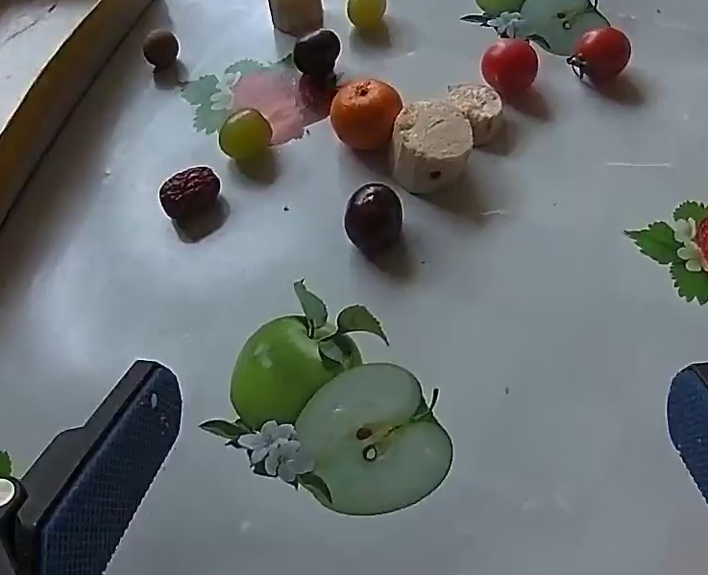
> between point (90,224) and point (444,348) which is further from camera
Point (90,224).
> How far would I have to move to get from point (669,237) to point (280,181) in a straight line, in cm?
19 cm.
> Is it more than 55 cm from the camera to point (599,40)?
No.
